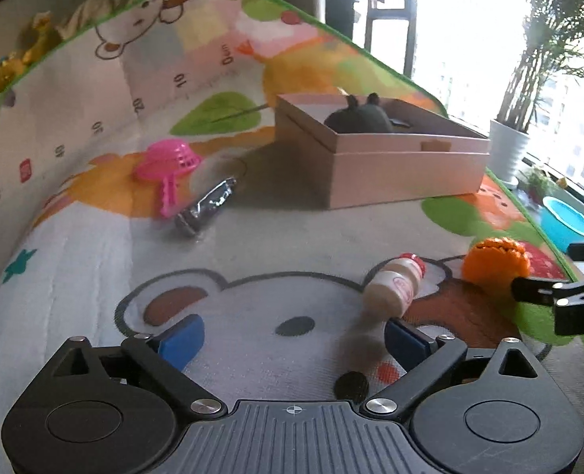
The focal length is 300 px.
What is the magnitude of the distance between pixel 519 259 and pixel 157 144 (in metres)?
0.369

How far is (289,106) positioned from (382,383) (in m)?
0.294

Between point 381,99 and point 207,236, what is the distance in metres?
0.342

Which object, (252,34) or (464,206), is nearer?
(464,206)

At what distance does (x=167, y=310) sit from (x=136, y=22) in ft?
2.092

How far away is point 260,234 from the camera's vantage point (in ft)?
0.742

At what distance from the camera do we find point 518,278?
160mm

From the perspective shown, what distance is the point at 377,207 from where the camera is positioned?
0.262m

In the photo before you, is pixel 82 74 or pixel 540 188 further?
pixel 540 188

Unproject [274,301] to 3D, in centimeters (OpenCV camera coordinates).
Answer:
(-1.1, 3.8, 17.3)

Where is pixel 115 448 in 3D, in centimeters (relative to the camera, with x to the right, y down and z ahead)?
(-3.5, 4.1, 3.9)

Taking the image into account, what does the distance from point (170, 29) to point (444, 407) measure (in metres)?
0.682

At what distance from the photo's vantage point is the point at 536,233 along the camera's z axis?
24.2cm

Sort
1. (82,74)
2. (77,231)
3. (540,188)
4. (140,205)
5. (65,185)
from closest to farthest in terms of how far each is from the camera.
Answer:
(77,231) → (140,205) → (65,185) → (82,74) → (540,188)

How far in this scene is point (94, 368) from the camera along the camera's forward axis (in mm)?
65

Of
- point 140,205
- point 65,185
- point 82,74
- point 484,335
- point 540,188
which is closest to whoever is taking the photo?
point 484,335

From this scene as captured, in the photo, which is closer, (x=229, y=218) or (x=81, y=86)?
(x=229, y=218)

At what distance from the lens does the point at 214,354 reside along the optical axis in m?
0.142

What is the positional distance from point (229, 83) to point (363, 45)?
10.571 feet

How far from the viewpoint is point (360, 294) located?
17.8 centimetres

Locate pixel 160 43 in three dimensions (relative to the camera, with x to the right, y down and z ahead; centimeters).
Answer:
(-26.7, -39.7, 47.0)

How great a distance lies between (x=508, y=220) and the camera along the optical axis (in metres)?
0.258

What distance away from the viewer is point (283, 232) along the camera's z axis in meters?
0.229
